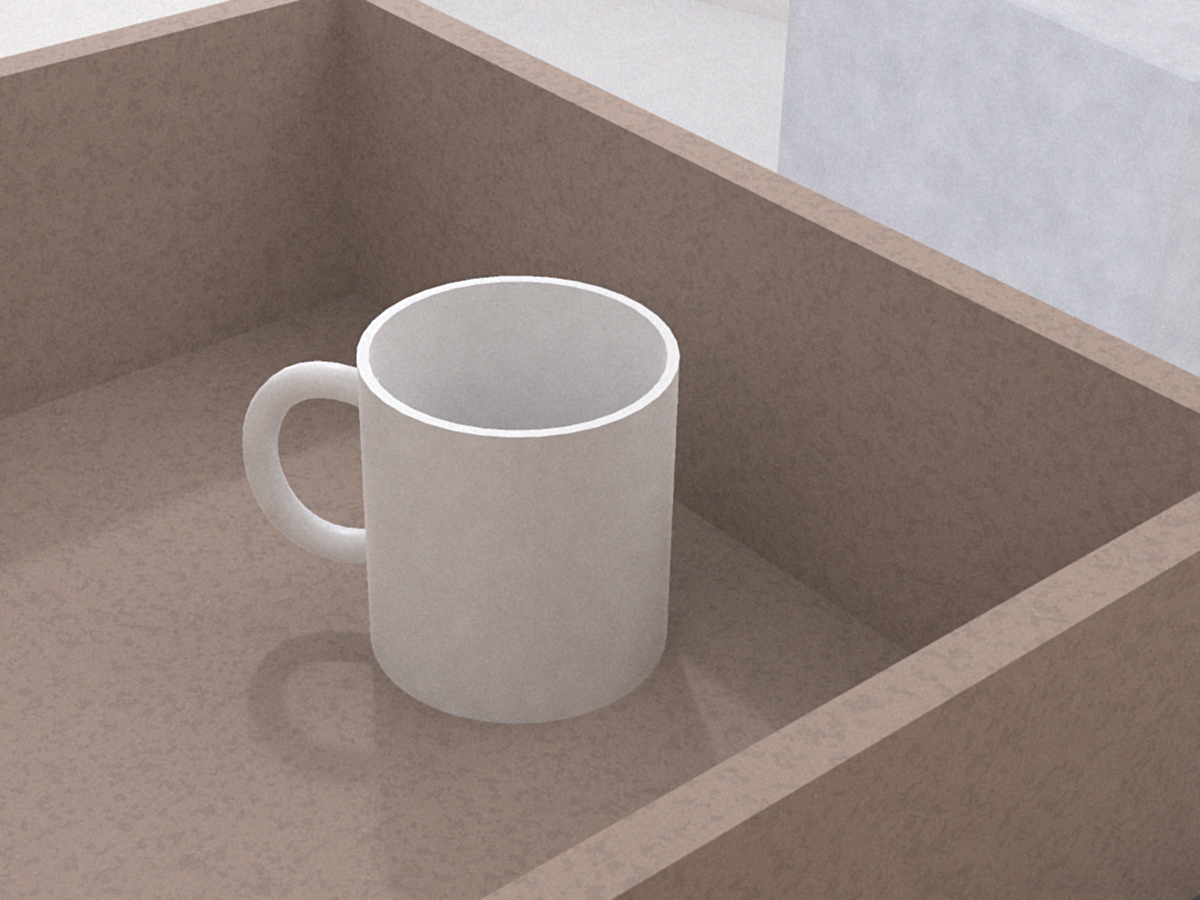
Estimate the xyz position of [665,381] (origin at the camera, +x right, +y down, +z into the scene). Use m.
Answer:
(0.017, -0.018, 0.549)

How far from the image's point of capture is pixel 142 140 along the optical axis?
0.691 meters

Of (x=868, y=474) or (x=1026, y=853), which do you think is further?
(x=868, y=474)

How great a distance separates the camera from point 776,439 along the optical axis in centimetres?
61.8

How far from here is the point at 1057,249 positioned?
82.83 inches

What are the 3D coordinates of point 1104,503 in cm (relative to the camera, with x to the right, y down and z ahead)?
(12.6, 1.3, 52.5)

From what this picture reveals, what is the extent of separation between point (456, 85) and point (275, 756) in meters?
0.238

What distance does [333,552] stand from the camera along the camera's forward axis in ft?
1.975

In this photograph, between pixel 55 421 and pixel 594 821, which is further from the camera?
pixel 55 421

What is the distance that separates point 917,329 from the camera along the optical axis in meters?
0.556

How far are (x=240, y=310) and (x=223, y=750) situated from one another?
0.745 ft

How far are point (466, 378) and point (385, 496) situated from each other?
6.4 cm

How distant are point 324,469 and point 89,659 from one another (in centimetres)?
11.4

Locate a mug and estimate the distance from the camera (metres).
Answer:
(501,518), 0.538 metres

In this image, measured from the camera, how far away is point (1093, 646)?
43.2 cm

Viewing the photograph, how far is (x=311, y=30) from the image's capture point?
716mm

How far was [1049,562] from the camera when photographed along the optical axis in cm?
54.7

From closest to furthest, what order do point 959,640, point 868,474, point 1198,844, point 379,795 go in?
1. point 959,640
2. point 1198,844
3. point 379,795
4. point 868,474
